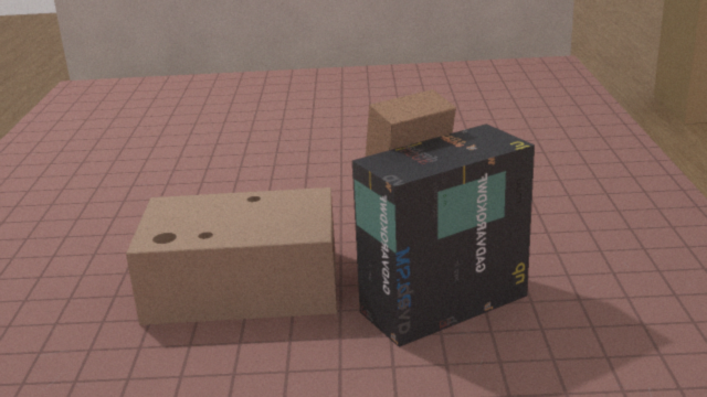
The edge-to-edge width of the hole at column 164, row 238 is 0.013m.
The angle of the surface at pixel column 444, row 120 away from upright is 12°.
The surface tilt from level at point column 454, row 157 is 0°.
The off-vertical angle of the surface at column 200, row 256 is 0°.
